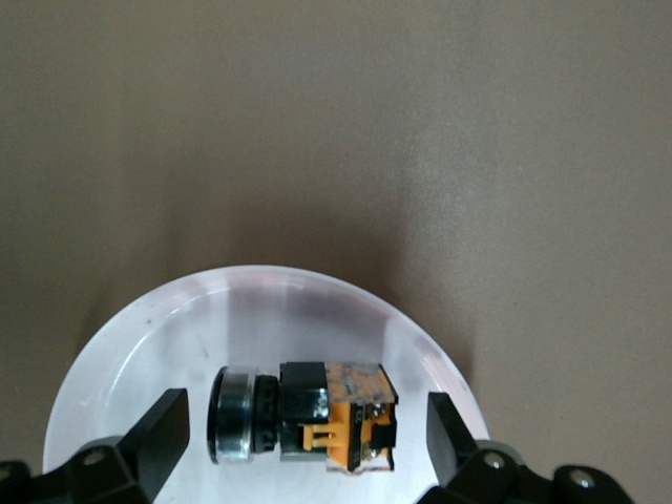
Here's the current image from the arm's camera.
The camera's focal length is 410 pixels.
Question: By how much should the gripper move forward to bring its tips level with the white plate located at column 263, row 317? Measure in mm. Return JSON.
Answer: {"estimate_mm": 9}

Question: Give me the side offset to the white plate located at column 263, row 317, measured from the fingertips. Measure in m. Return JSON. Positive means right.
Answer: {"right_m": -0.020}

